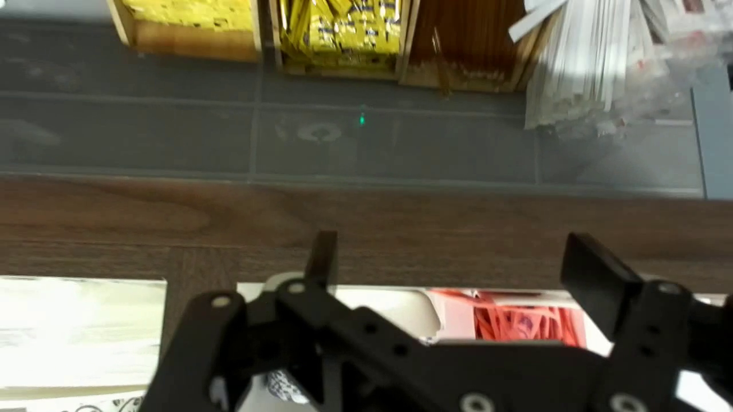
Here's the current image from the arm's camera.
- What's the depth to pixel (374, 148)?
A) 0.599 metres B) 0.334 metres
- A)
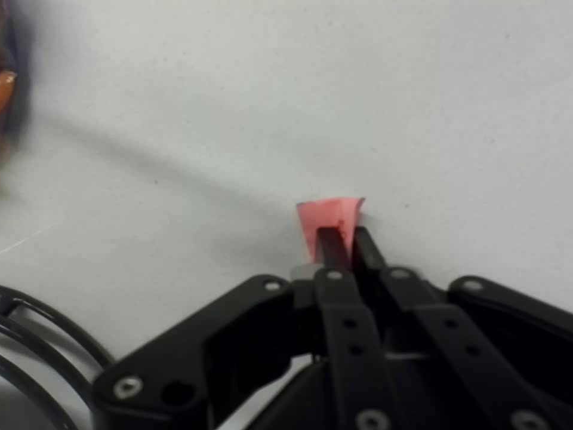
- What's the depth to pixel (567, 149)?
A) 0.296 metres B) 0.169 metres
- B)
